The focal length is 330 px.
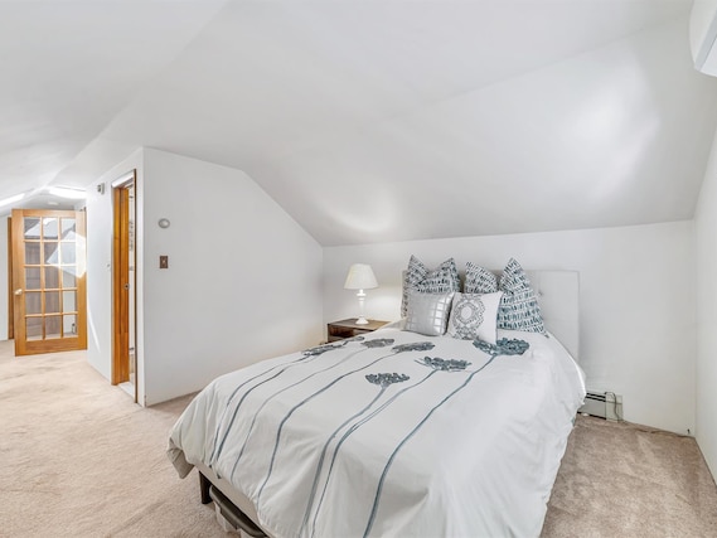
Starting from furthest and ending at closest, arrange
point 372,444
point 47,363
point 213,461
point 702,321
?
point 47,363 → point 702,321 → point 213,461 → point 372,444

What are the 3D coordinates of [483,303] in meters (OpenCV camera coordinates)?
(0.90, 0.24, 2.32)

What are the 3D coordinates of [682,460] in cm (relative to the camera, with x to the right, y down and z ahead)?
(193, 114, 188)

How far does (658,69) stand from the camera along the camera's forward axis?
4.96 ft

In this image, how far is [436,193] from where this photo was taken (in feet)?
9.25

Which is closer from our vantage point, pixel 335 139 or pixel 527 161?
pixel 527 161

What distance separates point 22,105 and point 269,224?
2198 mm

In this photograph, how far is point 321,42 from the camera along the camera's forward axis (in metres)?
1.55

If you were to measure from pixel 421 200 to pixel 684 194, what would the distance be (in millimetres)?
1803

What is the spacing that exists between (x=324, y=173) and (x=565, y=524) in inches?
115

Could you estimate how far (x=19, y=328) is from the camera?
14.6 ft

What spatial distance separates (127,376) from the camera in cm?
350

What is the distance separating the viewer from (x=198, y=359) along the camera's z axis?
10.5 ft

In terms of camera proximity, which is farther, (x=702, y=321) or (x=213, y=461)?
(x=702, y=321)

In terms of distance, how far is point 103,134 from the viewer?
100 inches

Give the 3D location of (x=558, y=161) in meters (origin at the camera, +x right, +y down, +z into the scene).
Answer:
(1.34, -0.72, 2.14)

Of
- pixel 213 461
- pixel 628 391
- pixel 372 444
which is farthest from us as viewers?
pixel 628 391

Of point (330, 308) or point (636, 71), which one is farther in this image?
point (330, 308)

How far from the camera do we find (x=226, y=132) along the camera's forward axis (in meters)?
2.61

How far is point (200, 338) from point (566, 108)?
134 inches

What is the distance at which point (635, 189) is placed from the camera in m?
2.14

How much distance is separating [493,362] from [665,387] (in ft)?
5.03

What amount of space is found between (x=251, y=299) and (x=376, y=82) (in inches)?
102
